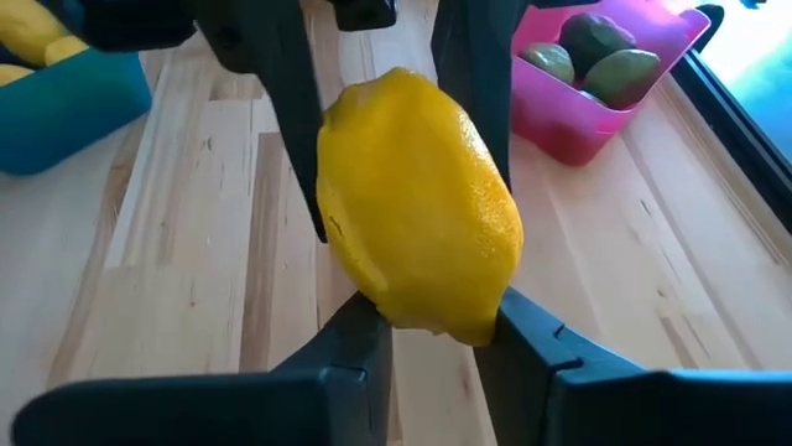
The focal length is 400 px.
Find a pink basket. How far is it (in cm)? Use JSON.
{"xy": [559, 119], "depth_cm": 30.5}
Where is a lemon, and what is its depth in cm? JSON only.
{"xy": [418, 208], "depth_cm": 7.8}
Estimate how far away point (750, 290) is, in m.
0.281
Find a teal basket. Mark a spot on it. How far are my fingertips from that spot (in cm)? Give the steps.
Where the fingertips would meet: at (442, 293), depth ~ 10.9 cm
Teal basket: at (81, 98), depth ~ 27.6 cm
Forward = object depth - fingertip depth = 27.6 - 10.9 = 16.7 cm
Right of the fingertips ~ -23.4 cm
Down from the fingertips ~ -10.6 cm
Distance = sqrt(forward**2 + right**2 + down**2) = sqrt(16.7**2 + (-23.4)**2 + (-10.6)**2) = 30.6 cm
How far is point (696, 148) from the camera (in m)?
0.355
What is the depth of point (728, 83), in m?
0.384
